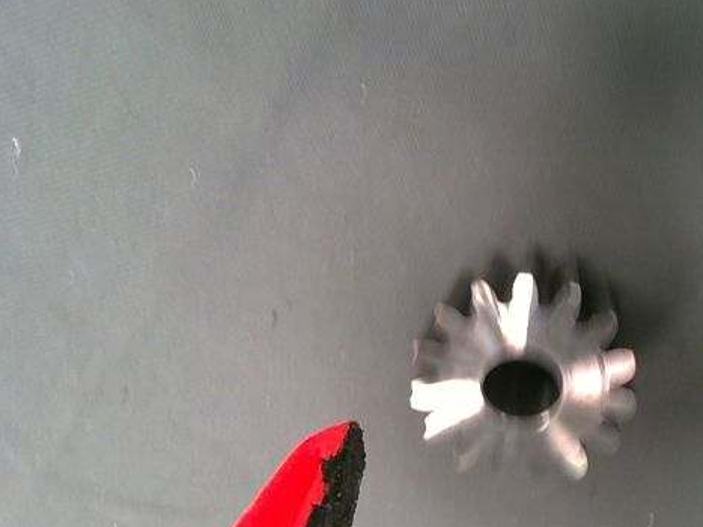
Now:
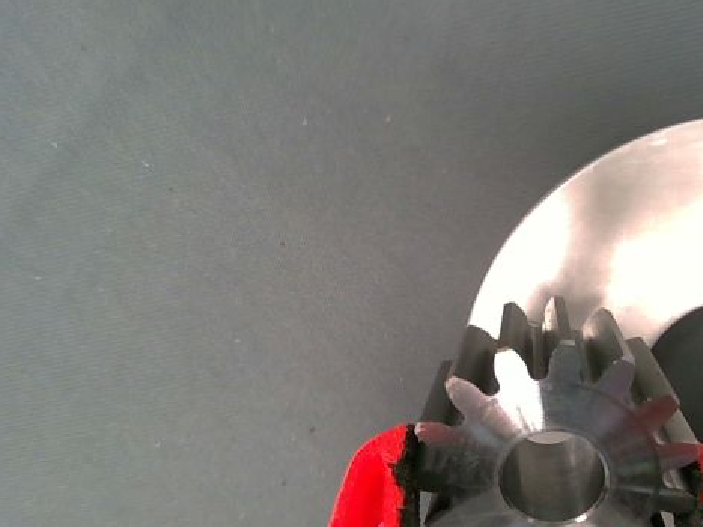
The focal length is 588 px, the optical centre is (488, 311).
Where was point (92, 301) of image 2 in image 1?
[439, 116]
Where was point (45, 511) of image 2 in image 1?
[378, 387]
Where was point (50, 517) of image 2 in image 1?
[383, 393]
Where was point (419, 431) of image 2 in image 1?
on the gripper
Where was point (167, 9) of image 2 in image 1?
out of view
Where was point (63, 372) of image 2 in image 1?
[400, 214]
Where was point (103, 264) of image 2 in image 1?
[455, 61]
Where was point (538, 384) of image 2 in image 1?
moved
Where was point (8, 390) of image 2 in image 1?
[331, 243]
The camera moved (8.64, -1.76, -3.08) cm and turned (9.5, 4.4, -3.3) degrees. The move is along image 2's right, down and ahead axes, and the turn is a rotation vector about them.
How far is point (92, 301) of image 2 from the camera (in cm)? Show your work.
Match in image 1: (439, 116)
Lens distortion: small
With the camera's turn undone = (439, 116) rotated by (-9.5, -4.4, 3.3) degrees = (404, 215)
Disparity in x = 404 - 92 = 312 px
Pixels from centre = 404 - 488 = -84 px
Depth = (focal length * move right - pixels from centre * move ahead) / disparity = (588 * 8.64 - (-84) * (-3.08)) / 312 = (5080.32 - 258.72) / 312 = 4821.6 / 312 = 15.5 cm
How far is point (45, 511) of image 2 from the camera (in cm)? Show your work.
Match in image 1: (378, 387)
Lens distortion: small
With the camera's turn undone = (378, 387) rotated by (-9.5, -4.4, 3.3) degrees = (318, 483)
Disparity in x = 318 - 45 = 273 px
Pixels from centre = 318 - 488 = -170 px
Depth = (focal length * move right - pixels from centre * move ahead) / disparity = (588 * 8.64 - (-170) * (-3.08)) / 273 = (5080.32 - 523.6) / 273 = 4556.72 / 273 = 16.7 cm
